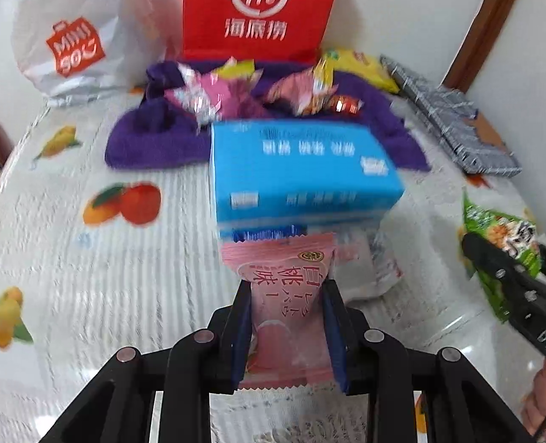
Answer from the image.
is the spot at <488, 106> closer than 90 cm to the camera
yes
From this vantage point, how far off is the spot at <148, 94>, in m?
The camera is separated from the spot at <148, 94> by 0.269 m.
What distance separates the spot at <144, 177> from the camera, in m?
From where the picture was taken, the spot at <144, 177> is about 0.236 m away.
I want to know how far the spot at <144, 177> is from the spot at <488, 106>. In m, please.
Going straight from the spot at <144, 177> to the spot at <488, 106> covers 0.762 m.
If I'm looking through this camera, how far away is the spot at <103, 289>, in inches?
The distance from the camera to the spot at <103, 289> is 6.6 in.
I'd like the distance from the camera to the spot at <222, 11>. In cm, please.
Relative to the camera, the spot at <222, 11> sits at a depth of 28.6 cm.
